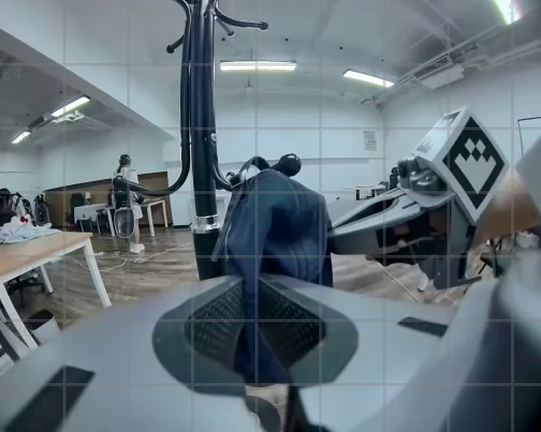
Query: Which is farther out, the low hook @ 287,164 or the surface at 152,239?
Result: surface at 152,239
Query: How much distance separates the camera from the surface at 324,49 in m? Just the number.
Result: 1.95
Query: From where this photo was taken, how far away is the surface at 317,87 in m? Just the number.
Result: 3.01
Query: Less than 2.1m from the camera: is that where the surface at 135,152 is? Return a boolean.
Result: False
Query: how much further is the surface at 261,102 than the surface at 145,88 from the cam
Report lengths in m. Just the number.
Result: 1.52
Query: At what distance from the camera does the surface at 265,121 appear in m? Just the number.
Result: 3.20
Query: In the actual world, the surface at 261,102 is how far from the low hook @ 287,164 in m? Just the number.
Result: 3.84
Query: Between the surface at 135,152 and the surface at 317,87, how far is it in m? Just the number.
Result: 4.62
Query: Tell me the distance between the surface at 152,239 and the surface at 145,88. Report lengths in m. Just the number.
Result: 2.80
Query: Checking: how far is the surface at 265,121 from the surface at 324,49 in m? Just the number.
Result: 1.87
